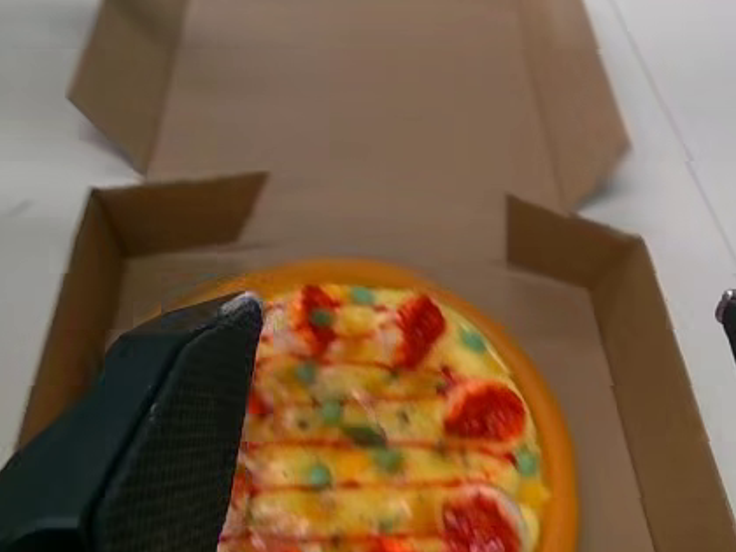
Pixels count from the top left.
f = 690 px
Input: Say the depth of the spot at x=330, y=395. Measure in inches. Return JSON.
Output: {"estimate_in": 10.2}
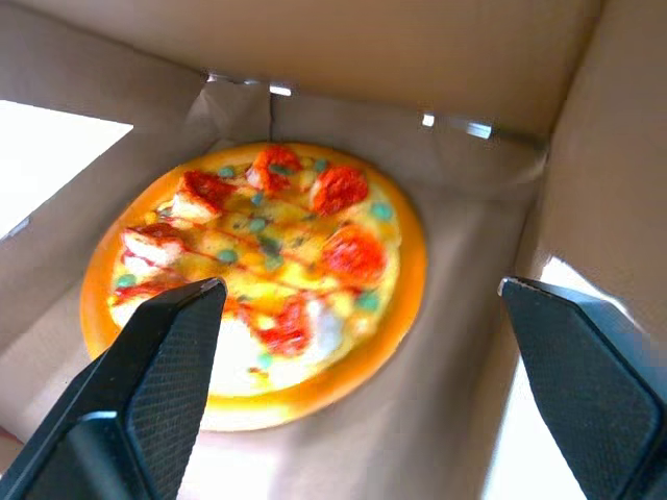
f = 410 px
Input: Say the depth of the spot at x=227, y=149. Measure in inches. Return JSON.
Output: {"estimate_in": 9.9}
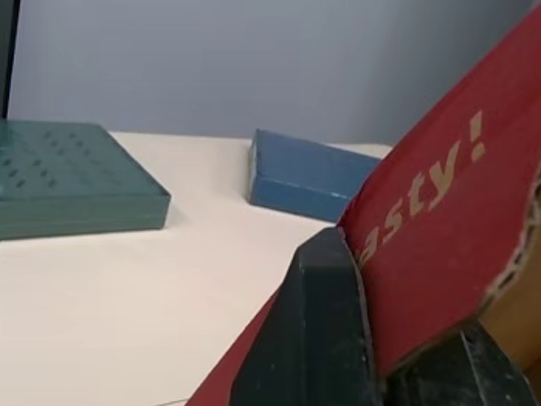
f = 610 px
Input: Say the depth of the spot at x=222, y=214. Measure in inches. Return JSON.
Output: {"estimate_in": 21.5}
